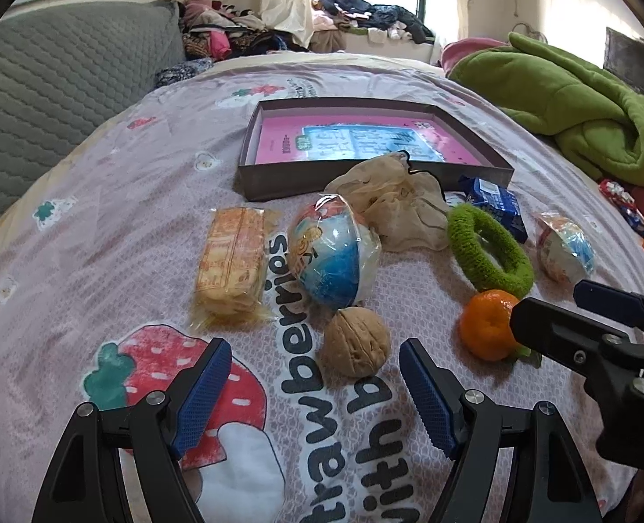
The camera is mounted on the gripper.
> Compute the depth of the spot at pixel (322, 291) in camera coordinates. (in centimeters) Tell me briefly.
The camera is 13.5 centimeters from the spot at pixel (322, 291).
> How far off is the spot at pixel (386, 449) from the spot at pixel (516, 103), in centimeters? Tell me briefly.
They're about 83.7 centimeters apart.
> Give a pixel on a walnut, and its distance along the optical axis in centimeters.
(356, 342), 11.5 centimeters
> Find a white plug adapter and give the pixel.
I'd need a view that shows the white plug adapter, and this one doesn't.
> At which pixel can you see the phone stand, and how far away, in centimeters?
This image doesn't seem to have a phone stand in it.
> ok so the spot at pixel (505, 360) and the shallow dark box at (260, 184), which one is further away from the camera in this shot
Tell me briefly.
I'd go with the shallow dark box at (260, 184).
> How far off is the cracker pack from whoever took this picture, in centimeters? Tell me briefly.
Looks like 15.0 centimeters.
